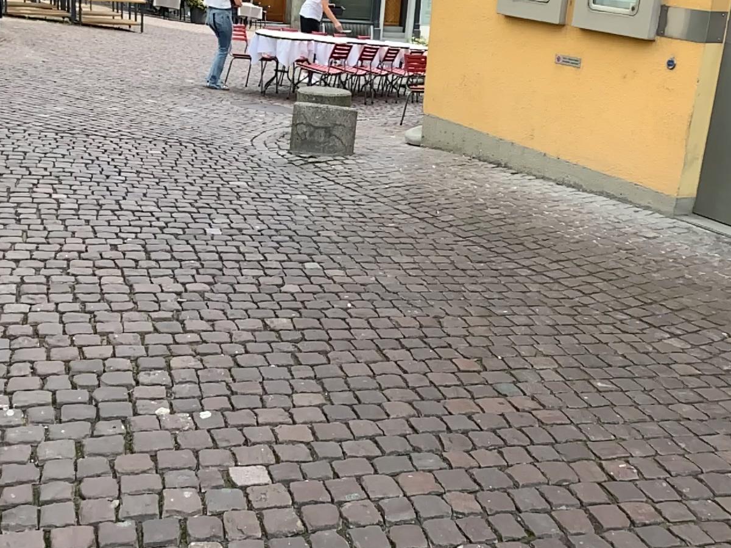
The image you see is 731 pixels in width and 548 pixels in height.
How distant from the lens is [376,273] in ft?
14.8

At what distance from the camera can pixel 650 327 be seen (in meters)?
4.09

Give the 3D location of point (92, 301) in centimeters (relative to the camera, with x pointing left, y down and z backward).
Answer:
(105, 10, -377)

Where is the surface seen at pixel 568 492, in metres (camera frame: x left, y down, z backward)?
(-0.55, 0.60, -2.68)

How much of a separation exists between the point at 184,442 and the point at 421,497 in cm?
68

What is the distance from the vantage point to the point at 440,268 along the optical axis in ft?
15.4

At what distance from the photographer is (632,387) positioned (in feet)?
11.3

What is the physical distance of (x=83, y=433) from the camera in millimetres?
2740

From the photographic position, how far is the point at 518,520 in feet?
8.28

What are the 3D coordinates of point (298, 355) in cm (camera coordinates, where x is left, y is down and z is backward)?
(24, 29, -345)

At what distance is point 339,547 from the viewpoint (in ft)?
7.64

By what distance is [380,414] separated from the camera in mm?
3044

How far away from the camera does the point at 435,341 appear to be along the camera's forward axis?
373 centimetres

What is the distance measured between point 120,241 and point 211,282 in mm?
676
